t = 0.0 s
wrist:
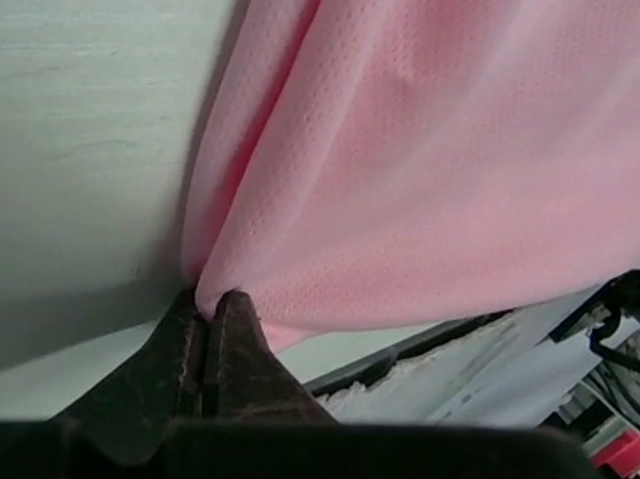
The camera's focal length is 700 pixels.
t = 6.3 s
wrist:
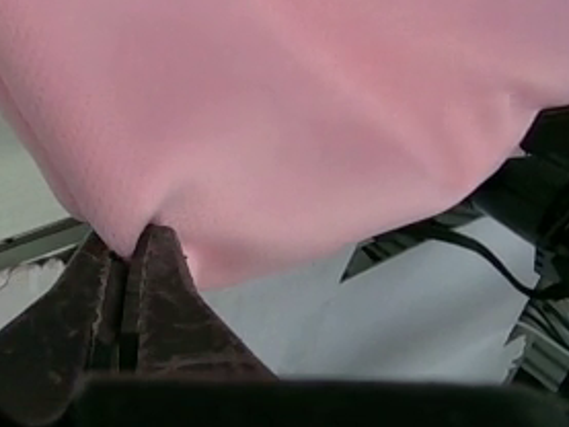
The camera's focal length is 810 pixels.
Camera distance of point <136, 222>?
13.6 centimeters

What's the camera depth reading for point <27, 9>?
13.5 centimeters

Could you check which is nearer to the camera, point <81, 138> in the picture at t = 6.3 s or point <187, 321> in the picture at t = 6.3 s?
point <187, 321> in the picture at t = 6.3 s

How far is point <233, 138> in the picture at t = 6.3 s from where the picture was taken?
16.7 centimeters

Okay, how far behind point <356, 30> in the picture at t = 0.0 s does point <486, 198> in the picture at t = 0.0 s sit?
7.5 centimeters

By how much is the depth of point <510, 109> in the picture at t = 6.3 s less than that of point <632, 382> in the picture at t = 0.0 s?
56.7 centimeters

